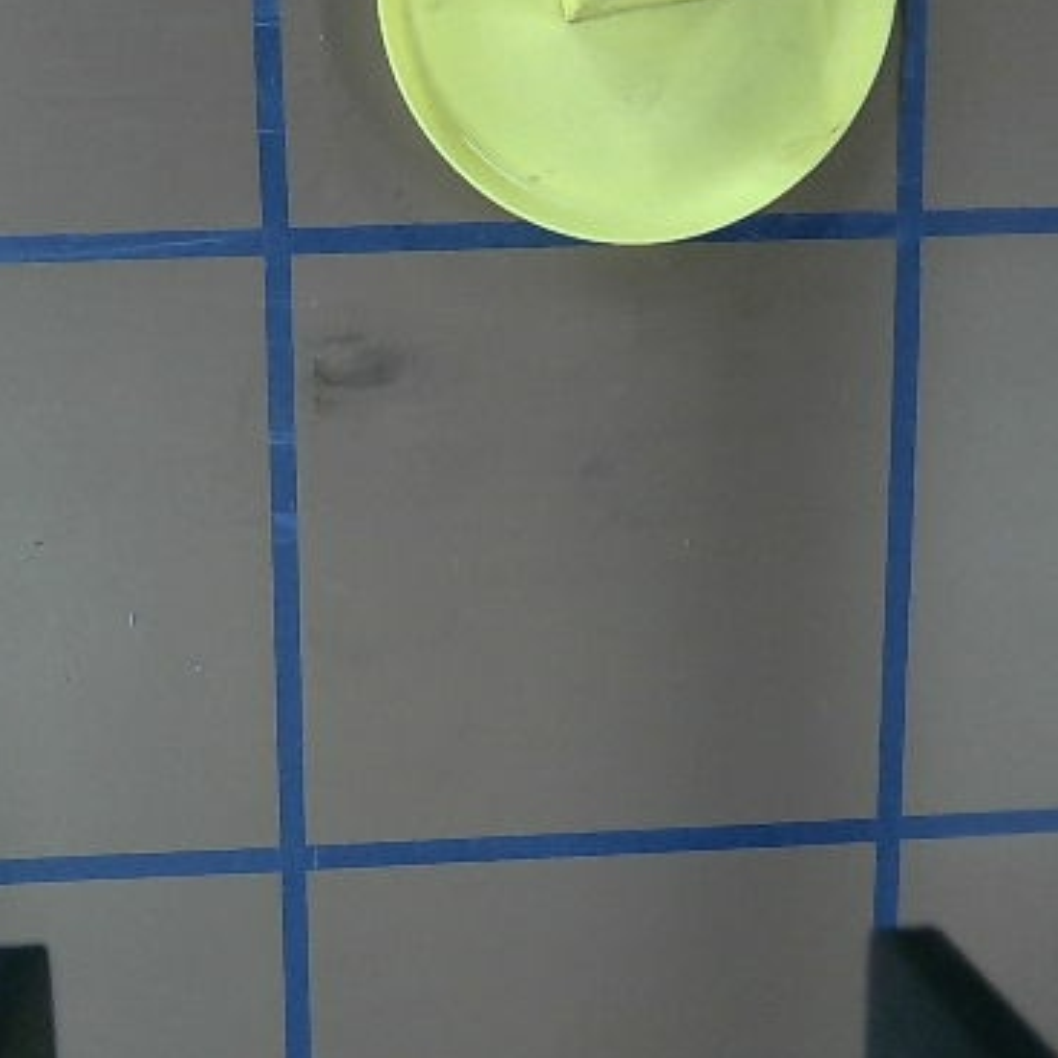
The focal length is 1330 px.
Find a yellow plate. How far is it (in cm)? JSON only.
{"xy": [641, 125], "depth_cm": 48.9}
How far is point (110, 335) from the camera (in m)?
0.495
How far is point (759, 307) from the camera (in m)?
0.506
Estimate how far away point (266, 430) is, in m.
0.503
